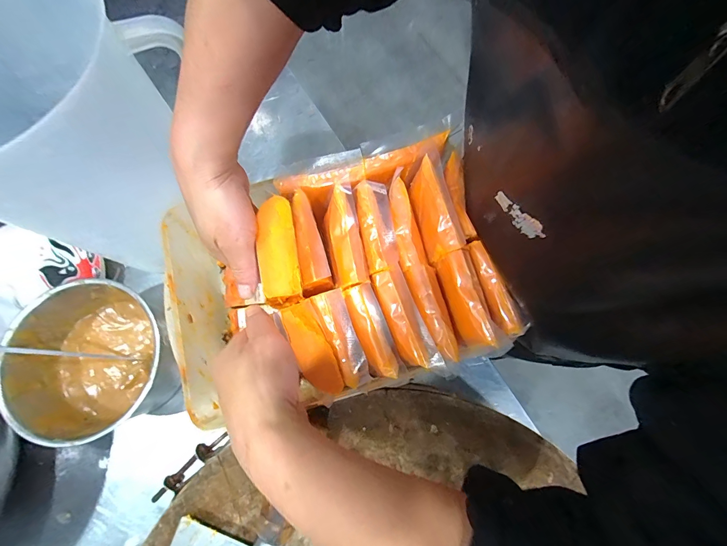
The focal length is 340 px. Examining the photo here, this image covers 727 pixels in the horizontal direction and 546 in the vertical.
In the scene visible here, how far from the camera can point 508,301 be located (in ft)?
0.94

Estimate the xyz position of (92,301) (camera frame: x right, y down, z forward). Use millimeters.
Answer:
(-302, 32, 382)

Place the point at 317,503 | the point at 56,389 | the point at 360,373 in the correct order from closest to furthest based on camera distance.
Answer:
the point at 317,503
the point at 360,373
the point at 56,389

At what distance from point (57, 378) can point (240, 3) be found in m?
0.41

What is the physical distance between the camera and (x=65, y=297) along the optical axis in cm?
35.5

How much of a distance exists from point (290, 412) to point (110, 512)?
344 mm

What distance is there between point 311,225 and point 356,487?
207 mm

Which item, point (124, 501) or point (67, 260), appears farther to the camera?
point (67, 260)

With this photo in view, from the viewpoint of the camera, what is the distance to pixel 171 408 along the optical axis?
15.62 inches

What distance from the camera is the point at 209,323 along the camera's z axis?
371mm

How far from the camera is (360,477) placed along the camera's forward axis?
0.17 m

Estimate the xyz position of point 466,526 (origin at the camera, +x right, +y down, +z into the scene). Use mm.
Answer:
(47, 115, 155)

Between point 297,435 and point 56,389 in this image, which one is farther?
point 56,389

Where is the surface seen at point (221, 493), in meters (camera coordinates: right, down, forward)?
(-0.120, 0.186, 0.288)

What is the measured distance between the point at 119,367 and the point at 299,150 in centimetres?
35.7

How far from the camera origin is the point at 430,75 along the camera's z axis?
1.49m

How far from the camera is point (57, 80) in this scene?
1.105 ft

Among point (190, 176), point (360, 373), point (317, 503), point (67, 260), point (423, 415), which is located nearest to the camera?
point (317, 503)

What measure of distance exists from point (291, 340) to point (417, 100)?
1.54 meters

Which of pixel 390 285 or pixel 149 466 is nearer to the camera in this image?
pixel 390 285

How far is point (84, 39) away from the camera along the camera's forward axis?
32.2 cm

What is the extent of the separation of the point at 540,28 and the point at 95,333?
487mm

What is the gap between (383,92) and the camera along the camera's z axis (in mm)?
1435
